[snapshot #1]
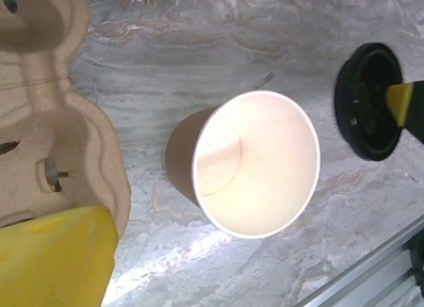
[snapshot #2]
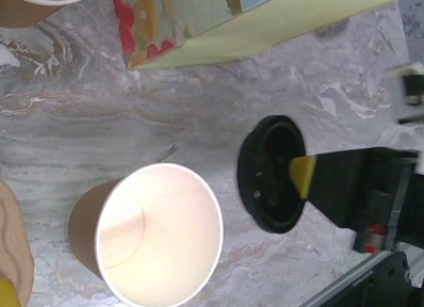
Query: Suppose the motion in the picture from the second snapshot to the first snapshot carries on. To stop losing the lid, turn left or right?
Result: Right
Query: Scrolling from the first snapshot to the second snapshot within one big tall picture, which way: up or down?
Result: Up
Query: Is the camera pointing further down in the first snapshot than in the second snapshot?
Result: Yes
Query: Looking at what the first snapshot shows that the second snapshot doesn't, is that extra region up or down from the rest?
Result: Down
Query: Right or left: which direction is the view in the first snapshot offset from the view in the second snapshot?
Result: Left
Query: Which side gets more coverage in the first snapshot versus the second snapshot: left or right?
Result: Left
